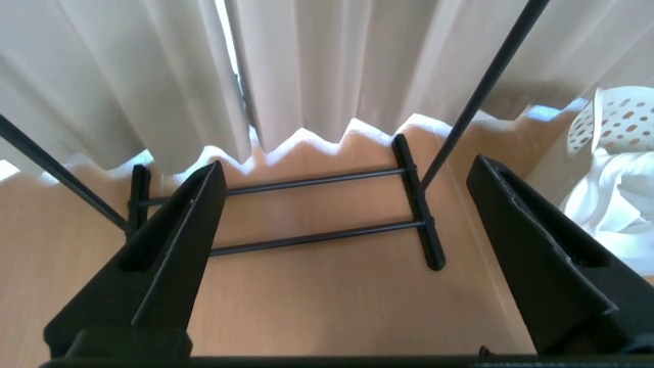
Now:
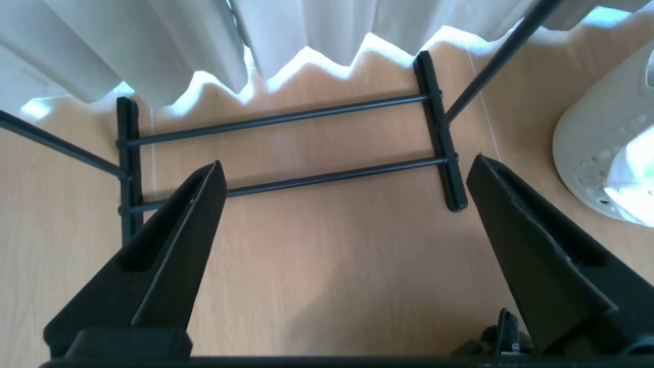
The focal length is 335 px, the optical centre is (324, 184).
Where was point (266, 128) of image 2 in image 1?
[264, 194]
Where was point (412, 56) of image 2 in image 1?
[390, 137]
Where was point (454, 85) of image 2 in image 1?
[426, 160]
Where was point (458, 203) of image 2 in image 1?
[437, 262]
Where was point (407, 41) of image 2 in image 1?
[385, 124]
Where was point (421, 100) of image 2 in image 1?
[399, 173]
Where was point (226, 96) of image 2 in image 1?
[230, 167]
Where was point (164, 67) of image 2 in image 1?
[180, 139]
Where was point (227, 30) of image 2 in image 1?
[239, 108]
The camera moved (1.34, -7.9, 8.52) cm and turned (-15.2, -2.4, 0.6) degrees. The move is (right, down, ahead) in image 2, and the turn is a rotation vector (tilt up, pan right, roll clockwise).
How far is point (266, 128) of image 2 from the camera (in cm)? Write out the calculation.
Same point in image 1: (264, 194)
Lens distortion: small
Corrected for the turn = (264, 194) rotated by (15.2, 2.4, -0.6) degrees = (277, 104)
Shift in y = 104 - 128 = -24 px
Pixels from centre = 104 - 184 = -80 px
Depth = (focal length * move down - pixels from centre * move ahead) / shift = (335 * (-7.9) - (-80) * 8.52) / (-24) = (-2646.5 - (-681.6)) / (-24) = -1964.9 / (-24) = 81.9 cm
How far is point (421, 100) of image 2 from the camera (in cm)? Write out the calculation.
Same point in image 1: (399, 173)
Lens distortion: small
Corrected for the turn = (399, 173) rotated by (15.2, 2.4, -0.6) degrees = (417, 79)
Shift in y = 79 - 100 = -21 px
Pixels from centre = 79 - 184 = -105 px
Depth = (focal length * move down - pixels from centre * move ahead) / shift = (335 * (-7.9) - (-105) * 8.52) / (-21) = (-2646.5 - (-894.6)) / (-21) = -1751.9 / (-21) = 83.4 cm
